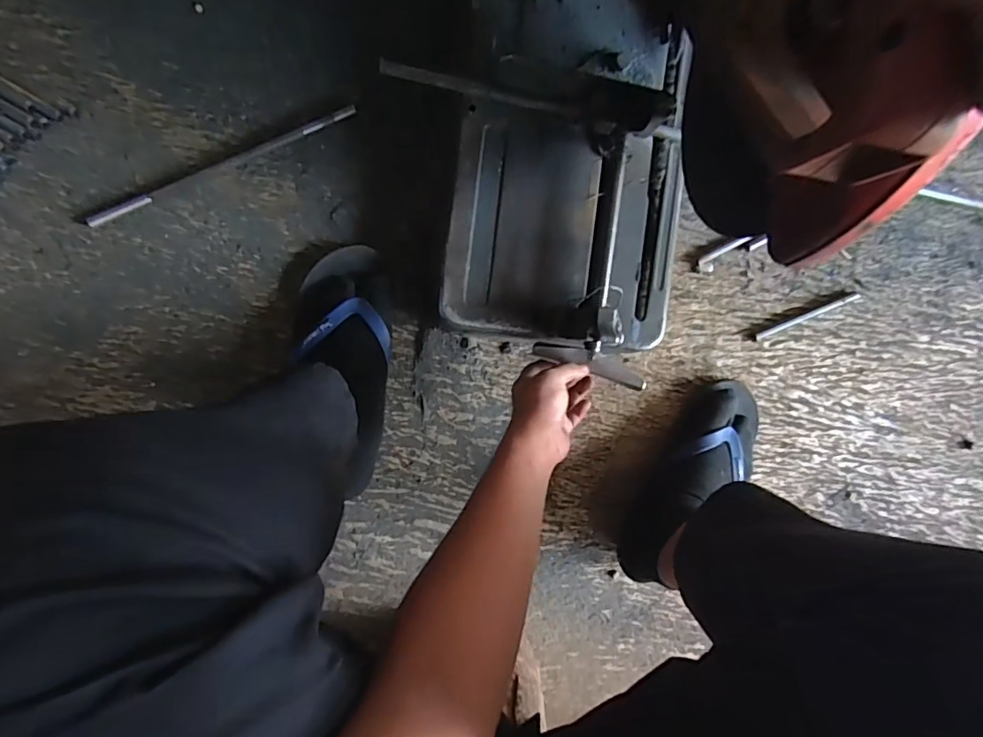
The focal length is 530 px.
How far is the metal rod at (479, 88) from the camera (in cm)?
52.3
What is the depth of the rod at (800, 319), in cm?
66.9
